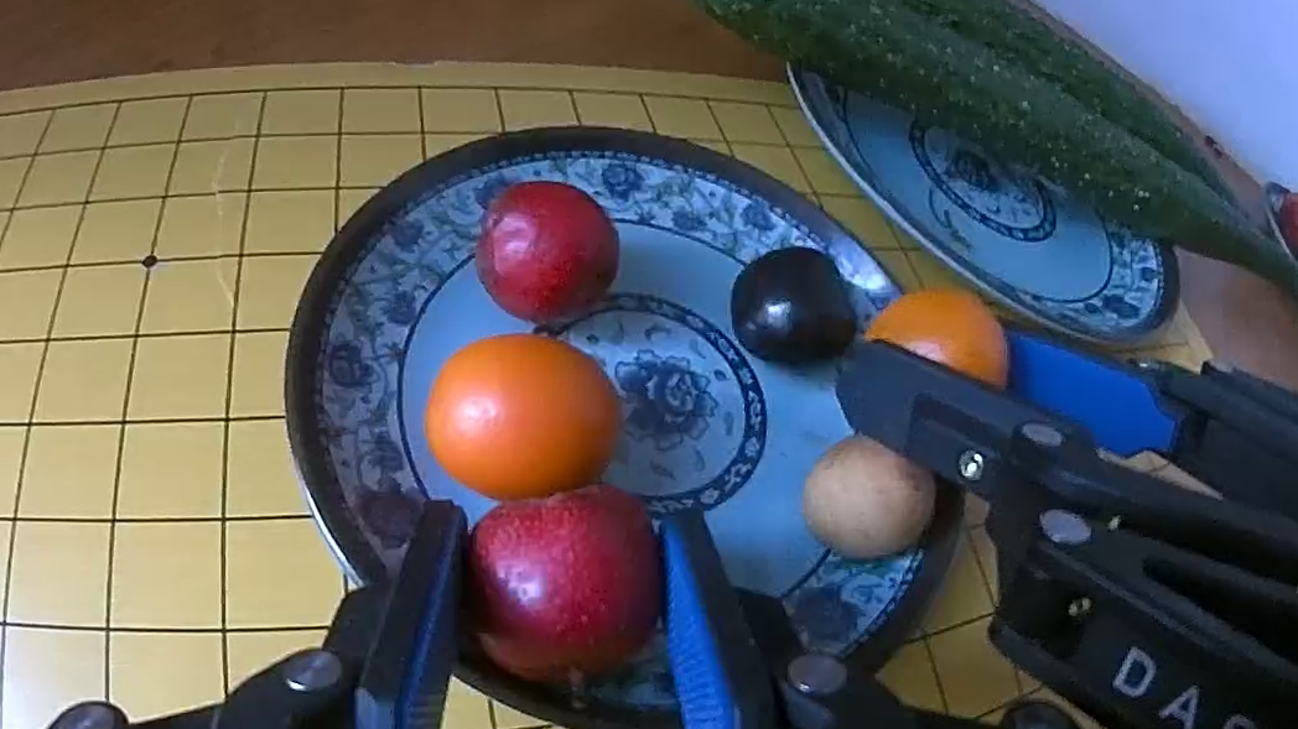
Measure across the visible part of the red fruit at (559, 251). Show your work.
True span ≈ 3.0 cm
Endpoints: (476, 251), (618, 251)
Span in the image = 618 - 476 = 142 px
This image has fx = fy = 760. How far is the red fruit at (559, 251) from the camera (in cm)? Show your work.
Depth = focal length × true span / span in the image = 760 × 3.0 / 142 = 16.1 cm
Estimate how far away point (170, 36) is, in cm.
22.5
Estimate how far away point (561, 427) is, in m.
0.12
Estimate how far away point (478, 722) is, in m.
0.12
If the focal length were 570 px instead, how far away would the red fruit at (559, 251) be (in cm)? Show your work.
Depth = focal length × true span / span in the image = 570 × 3.0 / 142 = 12.0 cm
